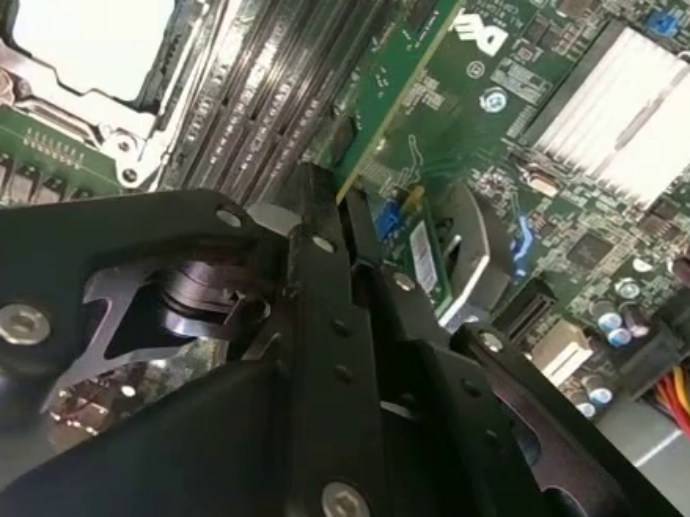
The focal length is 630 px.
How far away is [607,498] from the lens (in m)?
0.100

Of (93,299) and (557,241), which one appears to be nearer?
(93,299)

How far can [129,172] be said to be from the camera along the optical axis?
0.212m

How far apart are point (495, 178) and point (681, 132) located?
0.054 meters

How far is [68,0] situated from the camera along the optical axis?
175mm

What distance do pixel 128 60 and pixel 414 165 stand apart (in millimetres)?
98

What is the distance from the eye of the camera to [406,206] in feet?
0.686

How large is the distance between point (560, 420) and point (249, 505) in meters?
0.064

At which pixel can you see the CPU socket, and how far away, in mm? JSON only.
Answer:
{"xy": [88, 13], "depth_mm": 177}

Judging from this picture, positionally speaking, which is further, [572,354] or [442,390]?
[572,354]

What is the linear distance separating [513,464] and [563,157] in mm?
133

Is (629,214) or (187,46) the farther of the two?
(629,214)

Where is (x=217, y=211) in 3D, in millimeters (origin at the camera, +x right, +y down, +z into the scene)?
(-25, -9, 118)

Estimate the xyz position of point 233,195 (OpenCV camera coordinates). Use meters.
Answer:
(-0.039, -0.022, 0.215)

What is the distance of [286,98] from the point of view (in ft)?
0.646

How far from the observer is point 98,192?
0.713 ft

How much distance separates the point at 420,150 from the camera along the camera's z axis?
208 mm

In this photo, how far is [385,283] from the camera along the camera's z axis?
0.132 m
